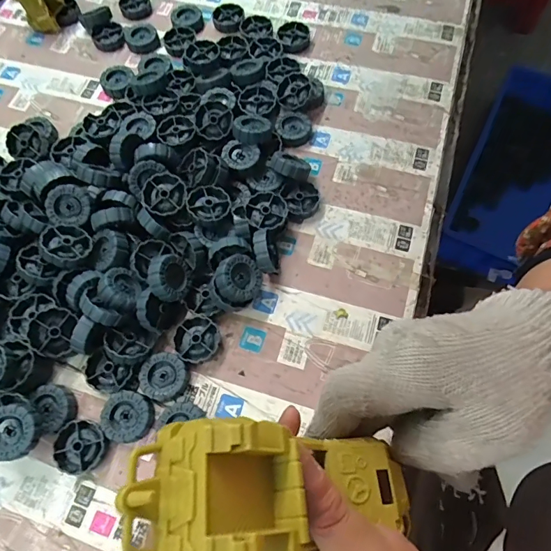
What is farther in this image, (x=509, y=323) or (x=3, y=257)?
(x=3, y=257)

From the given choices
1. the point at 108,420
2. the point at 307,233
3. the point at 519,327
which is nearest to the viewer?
the point at 519,327

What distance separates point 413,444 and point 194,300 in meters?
0.217

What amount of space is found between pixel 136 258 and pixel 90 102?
24.2 cm

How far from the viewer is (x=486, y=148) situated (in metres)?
1.094

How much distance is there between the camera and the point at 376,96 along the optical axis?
1.518 feet

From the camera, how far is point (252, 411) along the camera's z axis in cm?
34.2

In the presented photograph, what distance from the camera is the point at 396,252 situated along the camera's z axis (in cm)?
39.5

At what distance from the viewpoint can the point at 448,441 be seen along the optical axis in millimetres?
217

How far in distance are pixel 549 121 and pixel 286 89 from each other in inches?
37.99

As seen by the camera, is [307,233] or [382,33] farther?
[382,33]

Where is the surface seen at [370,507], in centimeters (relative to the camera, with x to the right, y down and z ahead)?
(4.9, 12.0, 22.0)

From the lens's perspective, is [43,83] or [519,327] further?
[43,83]

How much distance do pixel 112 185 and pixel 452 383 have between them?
33.0 centimetres

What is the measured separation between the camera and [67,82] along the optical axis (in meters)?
0.497

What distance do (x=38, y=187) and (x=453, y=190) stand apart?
1.165 metres

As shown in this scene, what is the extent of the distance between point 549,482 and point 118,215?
363 mm

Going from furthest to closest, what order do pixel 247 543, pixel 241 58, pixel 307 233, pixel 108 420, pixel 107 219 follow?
pixel 241 58 → pixel 307 233 → pixel 107 219 → pixel 108 420 → pixel 247 543

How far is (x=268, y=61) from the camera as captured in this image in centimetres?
47.8

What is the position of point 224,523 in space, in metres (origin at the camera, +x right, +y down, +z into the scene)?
(-0.018, 0.089, 0.152)

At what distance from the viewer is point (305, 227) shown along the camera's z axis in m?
0.409

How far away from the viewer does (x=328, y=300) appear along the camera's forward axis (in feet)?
1.240

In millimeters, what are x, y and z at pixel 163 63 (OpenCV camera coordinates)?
(-128, -243, 486)
